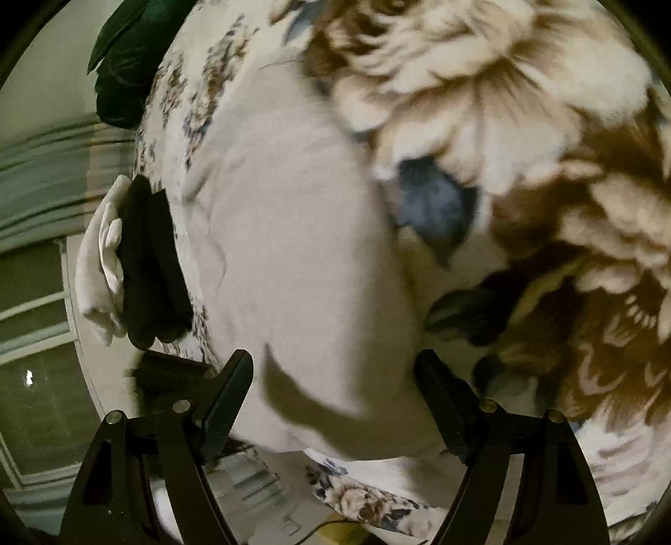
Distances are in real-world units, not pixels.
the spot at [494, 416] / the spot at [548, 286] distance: 6.1 cm
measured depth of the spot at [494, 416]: 6.4 cm
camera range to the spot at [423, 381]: 10.6 cm
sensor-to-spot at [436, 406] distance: 9.0 cm
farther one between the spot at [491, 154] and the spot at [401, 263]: The spot at [401, 263]
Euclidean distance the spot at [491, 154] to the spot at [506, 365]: 9.9 cm
